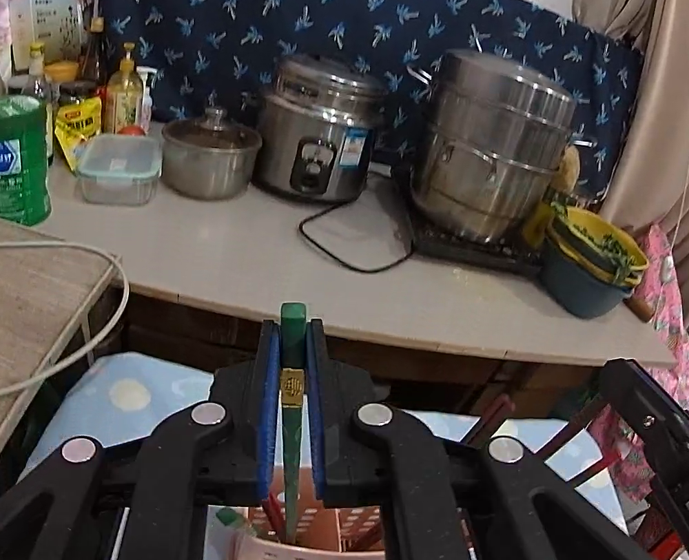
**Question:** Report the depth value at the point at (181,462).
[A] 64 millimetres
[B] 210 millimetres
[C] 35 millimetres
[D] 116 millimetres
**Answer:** A

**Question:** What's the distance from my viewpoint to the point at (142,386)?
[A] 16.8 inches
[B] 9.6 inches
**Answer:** A

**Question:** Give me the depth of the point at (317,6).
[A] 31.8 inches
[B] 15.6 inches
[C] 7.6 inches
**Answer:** A

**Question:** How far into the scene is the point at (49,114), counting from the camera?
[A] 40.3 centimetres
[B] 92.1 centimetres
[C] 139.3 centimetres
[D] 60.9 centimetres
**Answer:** D

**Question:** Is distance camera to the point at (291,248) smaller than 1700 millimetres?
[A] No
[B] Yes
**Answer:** B

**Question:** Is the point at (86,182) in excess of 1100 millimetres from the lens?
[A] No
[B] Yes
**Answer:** A

